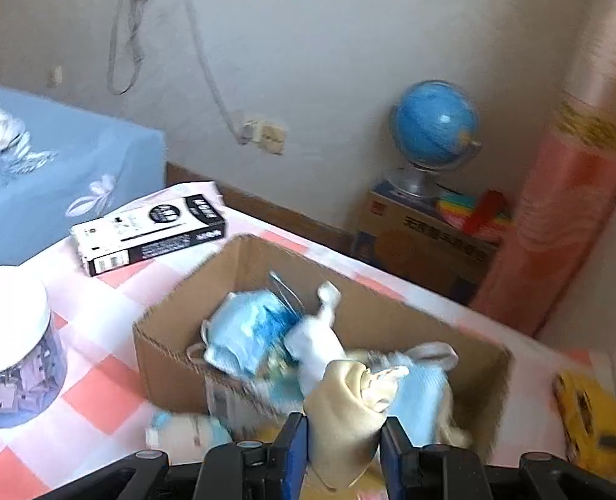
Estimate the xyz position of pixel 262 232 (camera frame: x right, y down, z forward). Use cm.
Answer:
(-4.9, -1.9, 50.3)

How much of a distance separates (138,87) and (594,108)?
1483 millimetres

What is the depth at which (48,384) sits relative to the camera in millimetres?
281

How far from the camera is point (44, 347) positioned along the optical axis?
27.1 cm

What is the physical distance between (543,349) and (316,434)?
37.7 cm

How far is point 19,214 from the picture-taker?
69.0 cm

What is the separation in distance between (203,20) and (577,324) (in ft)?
4.409

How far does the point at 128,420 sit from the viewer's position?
0.289m

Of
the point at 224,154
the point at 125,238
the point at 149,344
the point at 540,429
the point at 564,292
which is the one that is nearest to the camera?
the point at 149,344

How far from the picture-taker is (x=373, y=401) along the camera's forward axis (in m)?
0.136

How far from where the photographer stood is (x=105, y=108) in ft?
5.544

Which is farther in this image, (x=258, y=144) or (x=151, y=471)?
(x=258, y=144)

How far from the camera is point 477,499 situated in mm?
67

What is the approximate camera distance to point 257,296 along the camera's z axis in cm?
34.7

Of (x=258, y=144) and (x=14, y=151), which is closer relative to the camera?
(x=14, y=151)

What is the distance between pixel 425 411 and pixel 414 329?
3.51 inches

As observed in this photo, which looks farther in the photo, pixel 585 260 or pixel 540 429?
pixel 585 260

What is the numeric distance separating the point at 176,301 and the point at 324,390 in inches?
7.37

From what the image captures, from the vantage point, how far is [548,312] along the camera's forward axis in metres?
0.812

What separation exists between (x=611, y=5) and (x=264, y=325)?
2.307 ft

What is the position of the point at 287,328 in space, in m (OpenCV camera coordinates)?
(-0.016, 0.060, 0.350)

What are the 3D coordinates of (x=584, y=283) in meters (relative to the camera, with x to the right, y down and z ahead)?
(0.463, 0.044, 0.680)

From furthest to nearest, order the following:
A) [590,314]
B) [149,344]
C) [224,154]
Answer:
1. [224,154]
2. [590,314]
3. [149,344]
